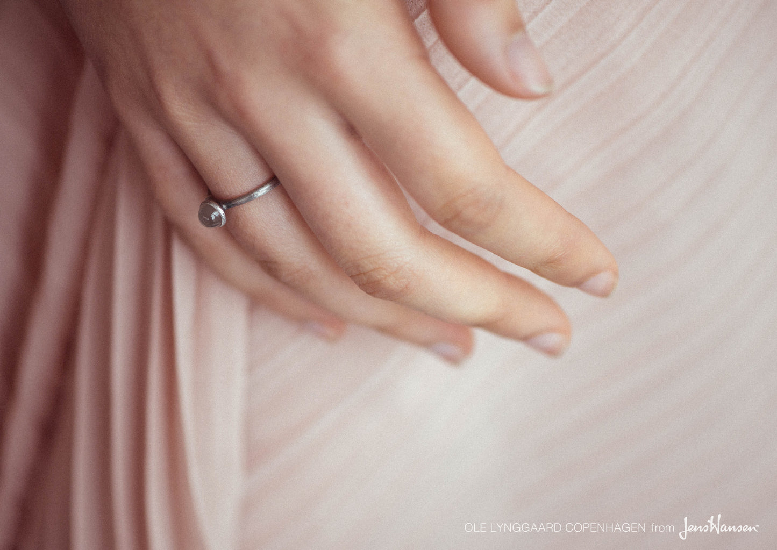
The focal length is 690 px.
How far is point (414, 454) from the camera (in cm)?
18.1
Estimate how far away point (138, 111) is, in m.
0.17
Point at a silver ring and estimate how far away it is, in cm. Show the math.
Position in the image: (219, 209)
Endpoints: (200, 219), (279, 181)
Size in the image = √((279 − 200)² + (219 − 181)²) = 88 px
Actual size ≈ 2.1 cm
Depth = focal length × actual size ÷ size in the image = 690 × 2.1 ÷ 88 = 16.5 cm
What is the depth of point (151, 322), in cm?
18.3
